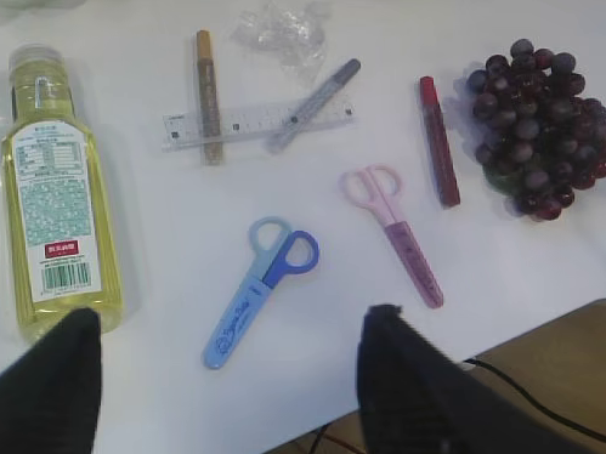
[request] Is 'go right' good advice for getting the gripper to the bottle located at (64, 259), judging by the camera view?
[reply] no
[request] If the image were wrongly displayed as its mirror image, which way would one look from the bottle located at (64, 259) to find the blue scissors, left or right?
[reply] left
